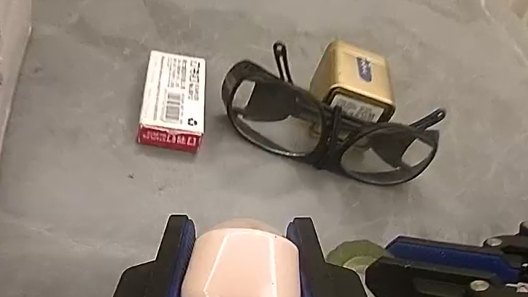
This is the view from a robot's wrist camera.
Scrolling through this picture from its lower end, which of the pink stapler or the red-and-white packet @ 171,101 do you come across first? The pink stapler
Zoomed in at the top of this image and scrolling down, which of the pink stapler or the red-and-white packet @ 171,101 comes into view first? The red-and-white packet
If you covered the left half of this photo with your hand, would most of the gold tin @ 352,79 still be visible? Yes
